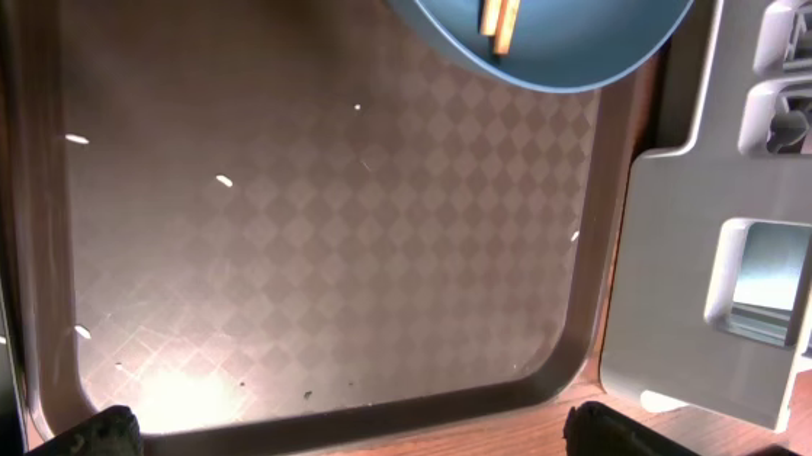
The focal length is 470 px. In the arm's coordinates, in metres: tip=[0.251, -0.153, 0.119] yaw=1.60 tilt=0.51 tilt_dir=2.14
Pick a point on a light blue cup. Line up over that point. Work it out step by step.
Light blue cup: at (584, 41)
Spot straight below the gripper: (225, 286)
Offset right in the image ~ 0.173 m
Offset up in the image ~ 0.113 m
Image right, in the arm's axes = (cos(yaw), sin(yaw)) = (cos(1.60), sin(1.60)) = (-0.029, 1.000)
Image up, in the arm's axes = (-sin(yaw), cos(yaw)) = (-1.000, -0.029)
Move = offset right * image right + offset up * image up = 0.173 * (-0.029, 1.000) + 0.113 * (-1.000, -0.029) = (-0.118, 0.170) m
New position = tip + move = (0.251, -0.153) + (-0.118, 0.170) = (0.133, 0.017) m
Length of the move = sqrt((-0.118)**2 + 0.170**2) = 0.207 m
Lined up already (within 0.02 m)? 0.207 >= 0.02, so no
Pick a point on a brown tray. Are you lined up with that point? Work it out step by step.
Brown tray: at (344, 299)
Spot straight below the gripper: (225, 286)
Offset right in the image ~ 0.057 m
Offset up in the image ~ -0.013 m
Image right, in the arm's axes = (cos(yaw), sin(yaw)) = (cos(1.60), sin(1.60)) = (-0.029, 1.000)
Image up, in the arm's axes = (-sin(yaw), cos(yaw)) = (-1.000, -0.029)
Move = offset right * image right + offset up * image up = 0.057 * (-0.029, 1.000) + (-0.013) * (-1.000, -0.029) = (0.011, 0.057) m
New position = tip + move = (0.251, -0.153) + (0.011, 0.057) = (0.262, -0.096) m
Length of the move = sqrt(0.011**2 + 0.057**2) = 0.058 m
Lined up (within 0.02 m)? 0.058 >= 0.02, so no
